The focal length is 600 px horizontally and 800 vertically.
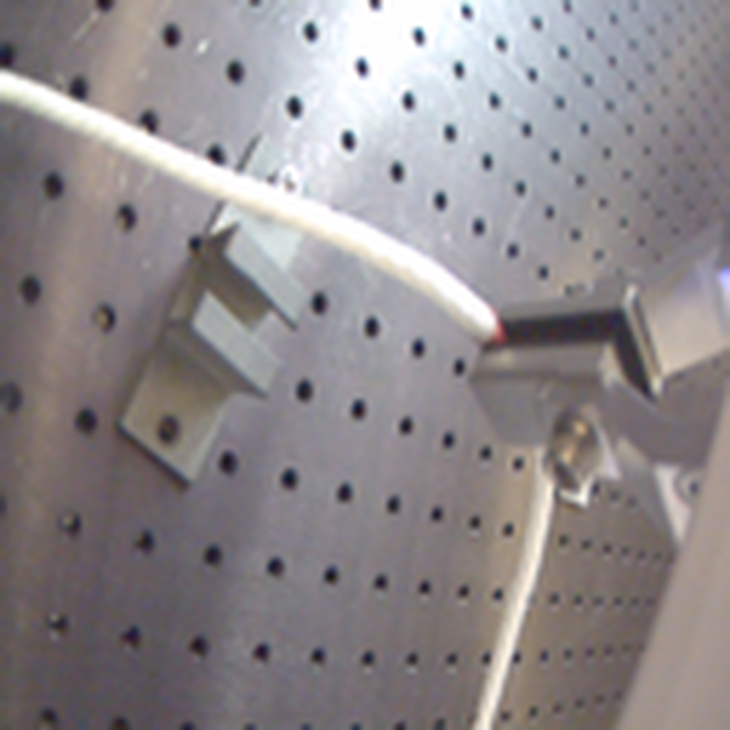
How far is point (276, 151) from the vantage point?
0.203 metres

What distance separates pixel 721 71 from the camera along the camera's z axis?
46.9 cm

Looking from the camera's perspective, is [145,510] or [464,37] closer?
[145,510]

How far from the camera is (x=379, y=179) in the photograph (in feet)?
0.765

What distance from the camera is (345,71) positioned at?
0.729 feet

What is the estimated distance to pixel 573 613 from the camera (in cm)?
32.6

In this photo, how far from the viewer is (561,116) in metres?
0.307

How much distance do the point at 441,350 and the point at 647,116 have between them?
233 mm

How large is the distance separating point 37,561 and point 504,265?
21.9 centimetres

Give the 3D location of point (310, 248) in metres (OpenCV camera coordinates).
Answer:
(-0.022, -0.033, 0.215)

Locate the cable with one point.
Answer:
[345, 230]

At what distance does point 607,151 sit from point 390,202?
0.178 m

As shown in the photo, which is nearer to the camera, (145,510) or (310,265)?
(145,510)

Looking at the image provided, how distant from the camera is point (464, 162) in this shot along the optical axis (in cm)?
26.2

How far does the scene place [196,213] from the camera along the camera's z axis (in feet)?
0.620

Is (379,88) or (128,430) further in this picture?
(379,88)

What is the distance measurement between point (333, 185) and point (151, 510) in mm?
110

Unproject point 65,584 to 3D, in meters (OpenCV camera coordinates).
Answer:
(-0.094, 0.050, 0.165)
